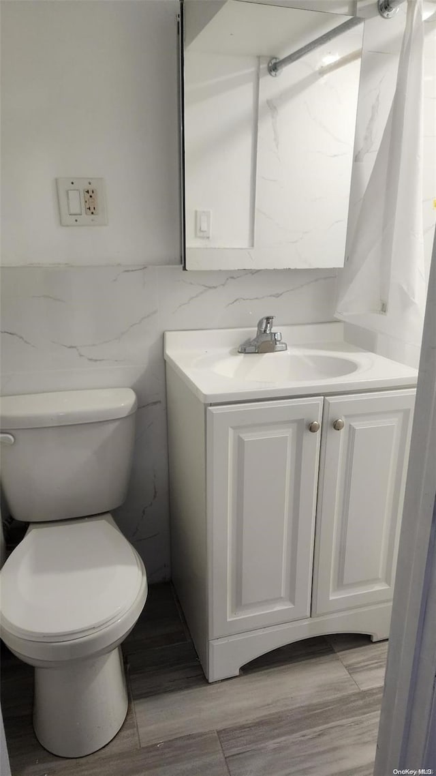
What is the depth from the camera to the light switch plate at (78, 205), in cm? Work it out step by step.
Edges: (57, 202), (106, 202)
True span across the line of sight ≈ 14.1 cm
Span in the image = 106 - 57 = 49 px
Focal length ≈ 540 px
Depth = focal length × true span / span in the image = 540 × 14.1 / 49 = 155.4 cm
